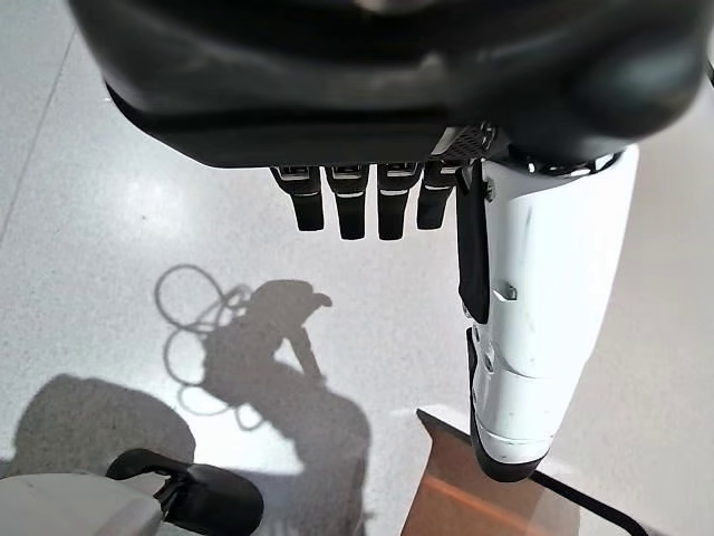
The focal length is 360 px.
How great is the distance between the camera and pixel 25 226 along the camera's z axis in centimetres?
44.4

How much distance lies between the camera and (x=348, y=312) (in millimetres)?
540

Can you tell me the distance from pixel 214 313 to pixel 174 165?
22.8 centimetres

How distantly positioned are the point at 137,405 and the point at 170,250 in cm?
19.4

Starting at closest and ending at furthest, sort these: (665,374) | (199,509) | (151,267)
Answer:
1. (199,509)
2. (151,267)
3. (665,374)

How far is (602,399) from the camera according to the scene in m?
0.643

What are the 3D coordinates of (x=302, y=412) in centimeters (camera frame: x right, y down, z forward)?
(-8.4, 19.5, 47.4)

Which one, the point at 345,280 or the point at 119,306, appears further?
the point at 345,280

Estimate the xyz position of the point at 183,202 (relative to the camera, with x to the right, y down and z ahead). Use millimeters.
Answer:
(-261, -87, 513)

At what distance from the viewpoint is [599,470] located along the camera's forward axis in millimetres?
601

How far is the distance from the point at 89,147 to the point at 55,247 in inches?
5.84

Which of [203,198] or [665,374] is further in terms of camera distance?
[665,374]

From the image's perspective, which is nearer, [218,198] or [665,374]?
[218,198]

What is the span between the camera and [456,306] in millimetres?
607

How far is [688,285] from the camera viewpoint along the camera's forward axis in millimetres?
795

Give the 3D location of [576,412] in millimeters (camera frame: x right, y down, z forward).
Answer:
(359, 256, 620)

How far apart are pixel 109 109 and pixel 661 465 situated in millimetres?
1075

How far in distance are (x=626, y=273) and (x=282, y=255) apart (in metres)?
0.698

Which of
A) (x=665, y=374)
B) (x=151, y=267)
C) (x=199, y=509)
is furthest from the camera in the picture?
(x=665, y=374)

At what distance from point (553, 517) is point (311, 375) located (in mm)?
432

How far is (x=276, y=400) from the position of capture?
46.8cm

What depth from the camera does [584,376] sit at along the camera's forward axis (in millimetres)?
645

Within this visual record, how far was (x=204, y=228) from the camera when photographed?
51.1 centimetres
